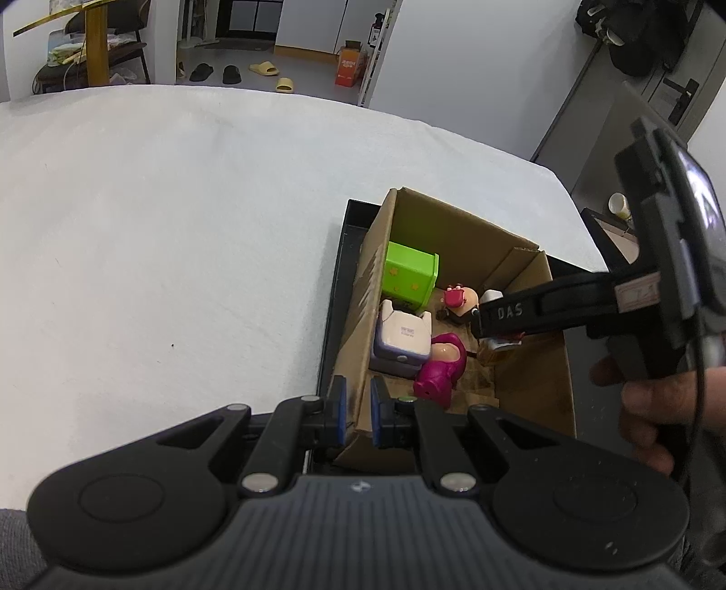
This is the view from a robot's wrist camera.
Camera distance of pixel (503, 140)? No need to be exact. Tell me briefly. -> 57 in or so.
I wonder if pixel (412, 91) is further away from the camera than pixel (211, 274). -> yes
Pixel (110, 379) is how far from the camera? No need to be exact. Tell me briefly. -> 8 in.
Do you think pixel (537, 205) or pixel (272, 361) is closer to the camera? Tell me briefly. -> Pixel (272, 361), it seems.
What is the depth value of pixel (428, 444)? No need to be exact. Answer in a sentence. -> I'd estimate 3 in.
